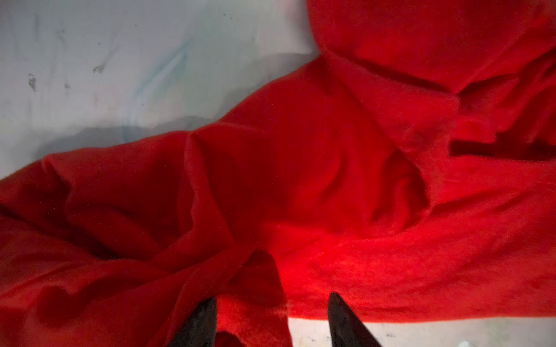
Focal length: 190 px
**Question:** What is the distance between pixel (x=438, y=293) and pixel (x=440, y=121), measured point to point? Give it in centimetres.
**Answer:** 11.7 centimetres

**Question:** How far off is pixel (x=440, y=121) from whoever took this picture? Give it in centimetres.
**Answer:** 10.5 centimetres

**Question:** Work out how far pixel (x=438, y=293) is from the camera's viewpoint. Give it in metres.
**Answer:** 0.141 metres

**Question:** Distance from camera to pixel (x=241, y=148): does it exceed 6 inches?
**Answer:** no

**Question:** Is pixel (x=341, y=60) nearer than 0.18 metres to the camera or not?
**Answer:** yes

